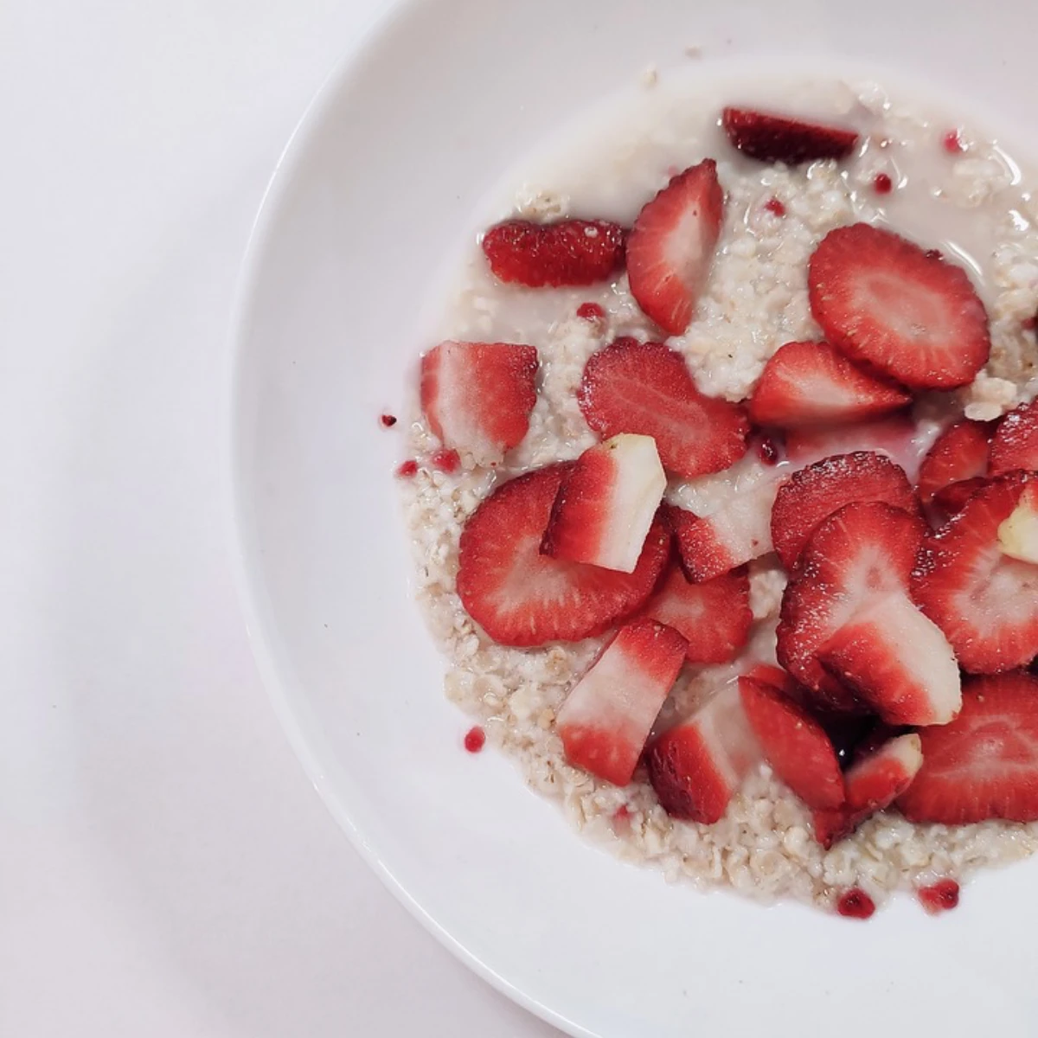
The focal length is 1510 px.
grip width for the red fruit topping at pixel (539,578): 3.2 centimeters
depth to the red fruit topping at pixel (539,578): 25.6 centimeters
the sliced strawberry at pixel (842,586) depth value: 24.6 centimeters
